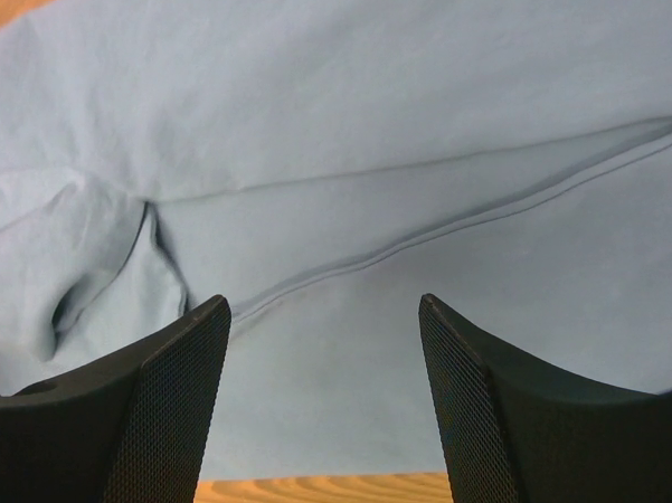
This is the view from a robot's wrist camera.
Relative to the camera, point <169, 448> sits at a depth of 98 millimetres.
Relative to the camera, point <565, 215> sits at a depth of 169 millimetres.
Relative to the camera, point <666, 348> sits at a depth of 166 millimetres.
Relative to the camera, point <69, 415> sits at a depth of 63 millimetres.
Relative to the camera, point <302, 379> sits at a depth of 233 millimetres.
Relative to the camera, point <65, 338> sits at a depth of 291 millimetres.
